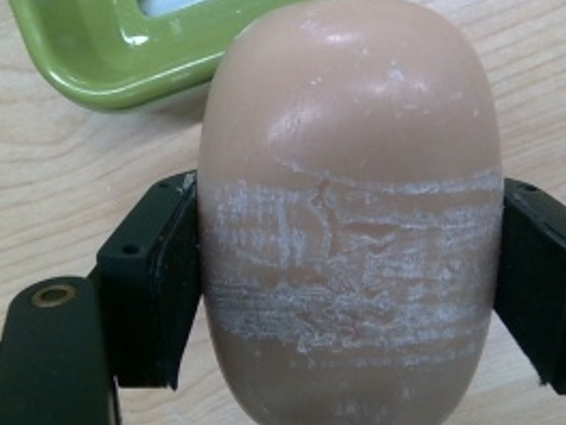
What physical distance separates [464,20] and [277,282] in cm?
11.2

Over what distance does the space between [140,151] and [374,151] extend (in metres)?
0.11

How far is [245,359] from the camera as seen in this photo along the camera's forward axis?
3.41 inches

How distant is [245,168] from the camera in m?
0.08

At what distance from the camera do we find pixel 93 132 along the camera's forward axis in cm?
16.1

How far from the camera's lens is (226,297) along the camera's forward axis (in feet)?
0.28

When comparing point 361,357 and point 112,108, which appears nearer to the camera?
point 361,357

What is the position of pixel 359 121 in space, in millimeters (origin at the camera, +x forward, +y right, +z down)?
(74, 12, -15)

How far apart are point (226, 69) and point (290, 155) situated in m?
0.02

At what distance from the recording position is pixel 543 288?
0.251 ft

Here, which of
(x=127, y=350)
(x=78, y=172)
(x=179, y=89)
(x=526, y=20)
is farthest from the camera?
(x=78, y=172)

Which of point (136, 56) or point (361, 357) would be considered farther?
point (136, 56)

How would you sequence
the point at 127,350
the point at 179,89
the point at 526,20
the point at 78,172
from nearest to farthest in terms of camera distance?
the point at 127,350, the point at 179,89, the point at 526,20, the point at 78,172

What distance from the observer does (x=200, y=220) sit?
8.9cm

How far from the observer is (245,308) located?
85 mm

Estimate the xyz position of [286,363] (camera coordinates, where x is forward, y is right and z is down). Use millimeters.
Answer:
(84, 1, 27)

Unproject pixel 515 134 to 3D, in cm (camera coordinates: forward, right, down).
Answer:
(15.0, 7.6, -2.6)

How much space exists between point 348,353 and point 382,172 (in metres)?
0.03

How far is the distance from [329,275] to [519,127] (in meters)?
0.11

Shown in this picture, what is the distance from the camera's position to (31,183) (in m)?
0.17

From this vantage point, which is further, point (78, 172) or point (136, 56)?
point (78, 172)

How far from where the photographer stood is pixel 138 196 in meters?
0.16

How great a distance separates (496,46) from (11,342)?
0.15m
